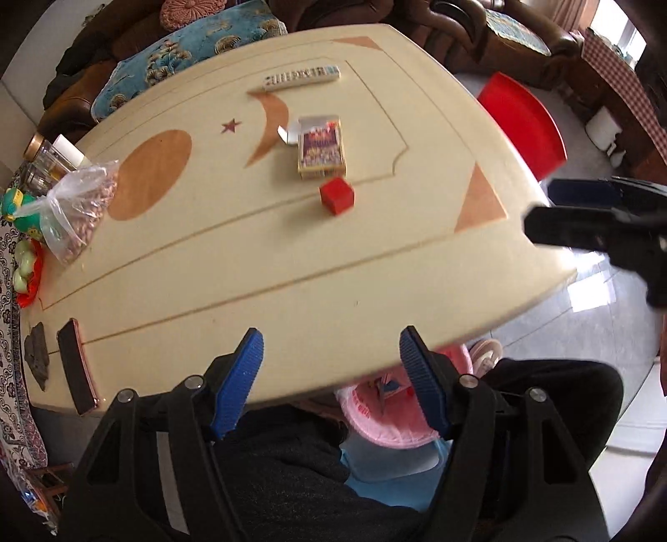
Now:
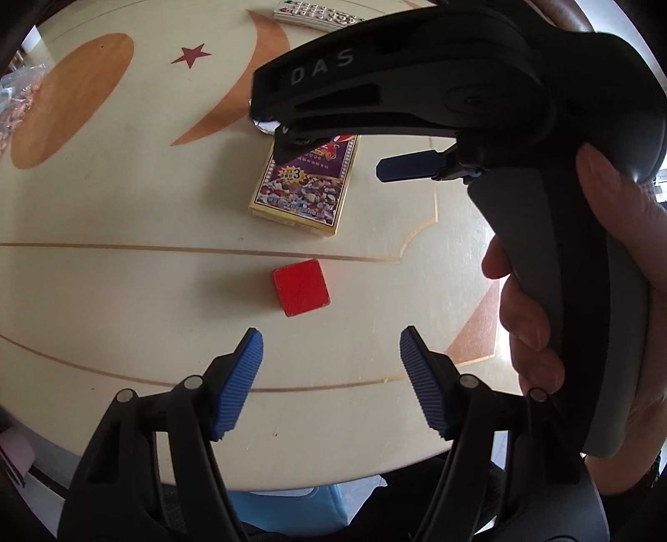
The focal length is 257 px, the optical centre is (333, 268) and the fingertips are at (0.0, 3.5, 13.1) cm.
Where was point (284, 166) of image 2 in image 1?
[307, 149]
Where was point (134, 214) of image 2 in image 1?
[233, 204]
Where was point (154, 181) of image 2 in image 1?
[241, 185]
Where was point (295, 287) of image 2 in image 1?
[335, 195]
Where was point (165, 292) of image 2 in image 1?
[264, 231]
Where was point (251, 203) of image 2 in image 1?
[298, 169]
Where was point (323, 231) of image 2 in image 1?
[340, 170]
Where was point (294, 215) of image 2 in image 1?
[322, 166]
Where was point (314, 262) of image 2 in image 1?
[339, 178]
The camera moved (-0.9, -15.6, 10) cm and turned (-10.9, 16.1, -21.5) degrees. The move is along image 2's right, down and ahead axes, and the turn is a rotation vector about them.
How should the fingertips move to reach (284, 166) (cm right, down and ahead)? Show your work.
Match in image 1: (307, 149)
Lens distortion: too large to triangulate
Depth by eye ≈ 15.9 cm
Right of the camera ≈ -3.3 cm
Down from the camera ≈ -6.8 cm
Offset = (right, down, depth) - fingertips = (-3.3, -6.8, 15.9) - (0.0, 3.5, 13.1) = (-3.3, -10.3, 2.8) cm
Is that point where the fingertips would close? no
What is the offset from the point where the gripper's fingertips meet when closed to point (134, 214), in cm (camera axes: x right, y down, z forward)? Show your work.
Match in image 1: (233, 204)
Lens distortion: large, but it has little effect on this depth
Without the rotation = (233, 204) rotated by (10.9, -16.1, 21.5) degrees = (176, 76)
Disparity in y = 76 - 214 = -138 px
Pixels from centre = 76 - 268 = -192 px
Depth = (focal length × move down - pixels from centre × move ahead) / disparity = (257 × (-15.6) - (-192) × 10) / (-138) = (-4009.2 - (-1920)) / (-138) = -2089.2 / (-138) = 15.1 cm
Right of the camera ≈ -15.5 cm
Down from the camera ≈ -4.2 cm
Offset = (right, down, depth) - fingertips = (-15.5, -4.2, 15.1) - (0.0, 3.5, 13.1) = (-15.5, -7.7, 2.0) cm
Is that point where the fingertips would close? no
